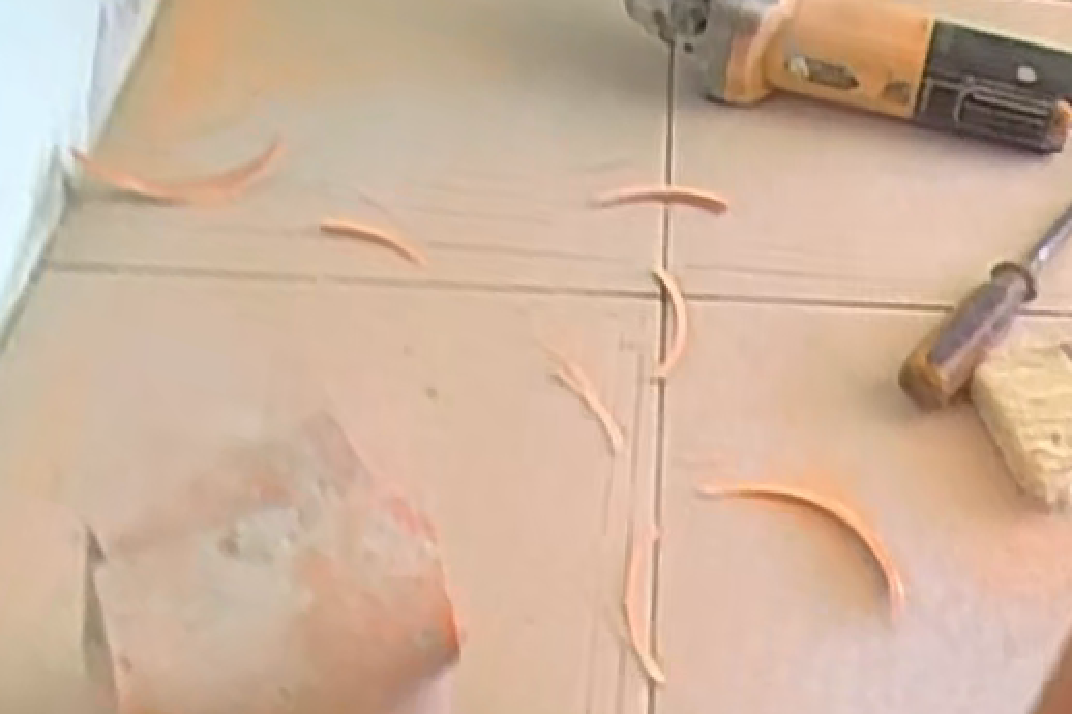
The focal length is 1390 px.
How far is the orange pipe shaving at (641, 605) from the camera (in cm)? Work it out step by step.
Edges: (643, 525), (652, 683)
Physical span ≈ 6.3 cm
Span in pixels = √((652 − 643)² + (683 − 525)²) = 158 px
Distance = focal length × physical span / span in pixels = 1390 × 6.3 / 158 = 55.4 cm
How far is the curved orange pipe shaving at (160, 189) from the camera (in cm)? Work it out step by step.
Edges: (71, 172), (277, 161)
Physical span ≈ 10.2 cm
Span in pixels = √((277 − 71)² + (172 − 161)²) = 206 px
Distance = focal length × physical span / span in pixels = 1390 × 10.2 / 206 = 68.8 cm
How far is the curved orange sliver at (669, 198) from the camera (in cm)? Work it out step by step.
Edges: (595, 197), (730, 206)
Physical span ≈ 7.0 cm
Span in pixels = √((730 − 595)² + (206 − 197)²) = 135 px
Distance = focal length × physical span / span in pixels = 1390 × 7.0 / 135 = 72.1 cm
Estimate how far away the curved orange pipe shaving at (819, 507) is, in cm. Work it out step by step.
Edges: (701, 486), (902, 610)
Physical span ≈ 10.0 cm
Span in pixels = √((902 − 701)² + (610 − 486)²) = 236 px
Distance = focal length × physical span / span in pixels = 1390 × 10.0 / 236 = 58.9 cm
